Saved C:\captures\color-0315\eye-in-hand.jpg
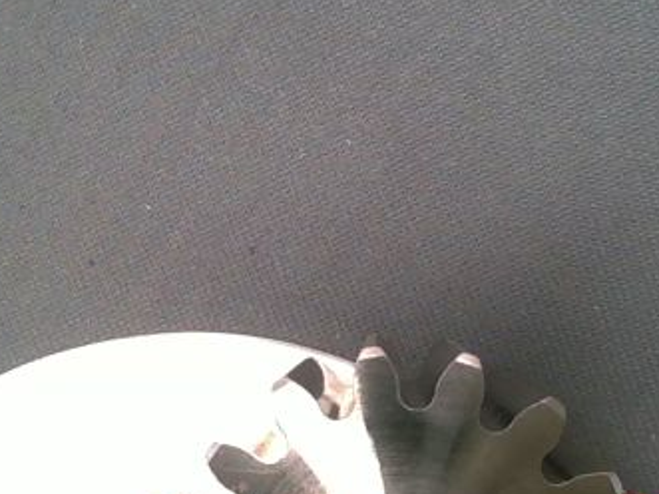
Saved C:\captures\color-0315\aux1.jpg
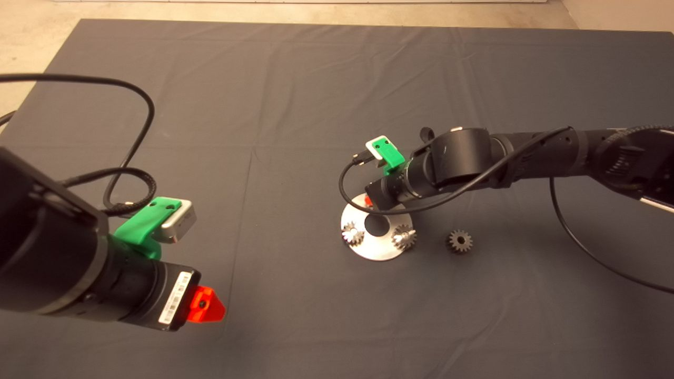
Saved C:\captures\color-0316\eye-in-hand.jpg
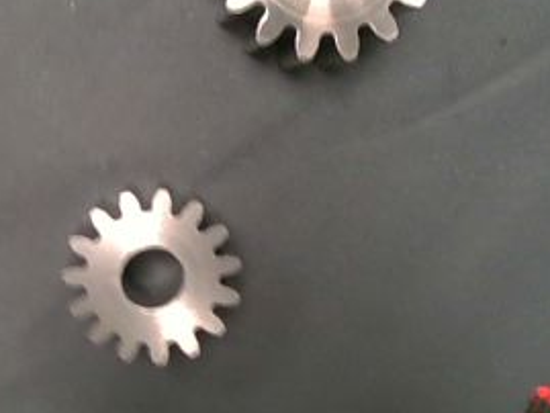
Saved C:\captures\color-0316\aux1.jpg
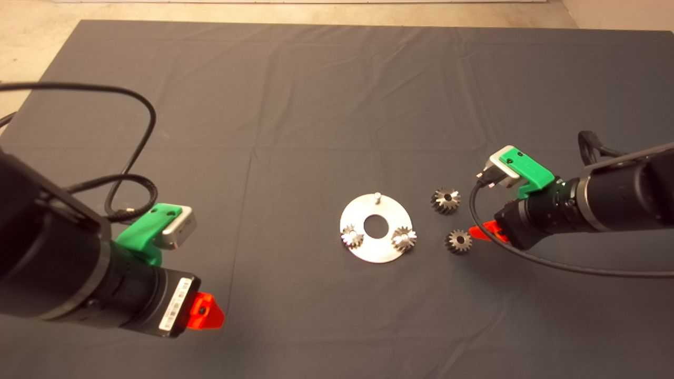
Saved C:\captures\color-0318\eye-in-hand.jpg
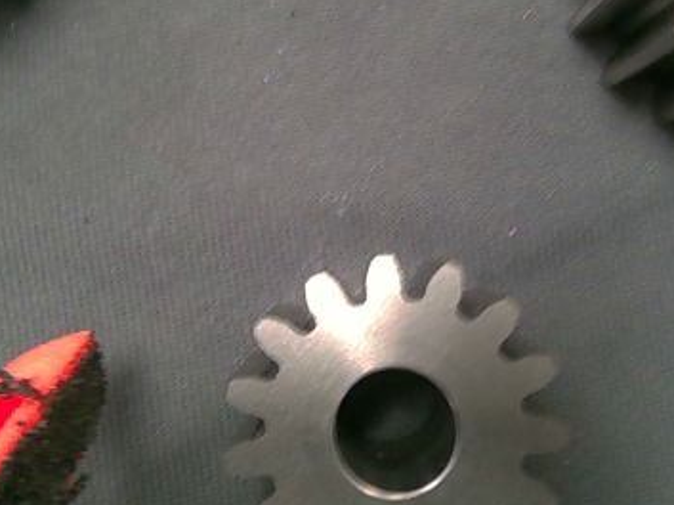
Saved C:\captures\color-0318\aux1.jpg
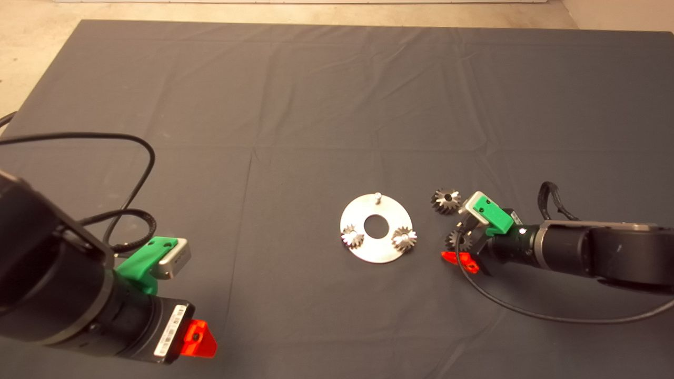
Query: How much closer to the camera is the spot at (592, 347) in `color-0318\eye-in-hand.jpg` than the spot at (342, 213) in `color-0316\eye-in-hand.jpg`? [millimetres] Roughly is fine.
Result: 94 mm
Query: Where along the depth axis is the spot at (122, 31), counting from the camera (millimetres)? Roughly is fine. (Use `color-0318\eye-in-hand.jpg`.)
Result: 113 mm
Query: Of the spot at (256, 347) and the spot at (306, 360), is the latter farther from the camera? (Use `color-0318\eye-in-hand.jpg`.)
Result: no
